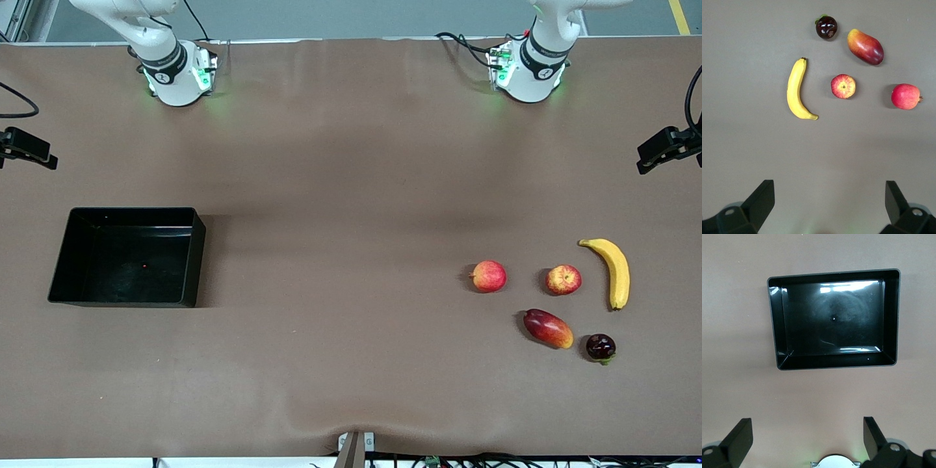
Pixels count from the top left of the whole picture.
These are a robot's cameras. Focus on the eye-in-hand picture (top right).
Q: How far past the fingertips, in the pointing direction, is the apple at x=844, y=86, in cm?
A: 37.9 centimeters
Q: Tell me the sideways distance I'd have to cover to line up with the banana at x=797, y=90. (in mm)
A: left by 124 millimeters
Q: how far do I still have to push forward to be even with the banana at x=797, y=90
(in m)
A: 0.418 meters
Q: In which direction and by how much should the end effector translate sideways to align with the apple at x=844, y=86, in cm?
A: right by 1.7 centimeters
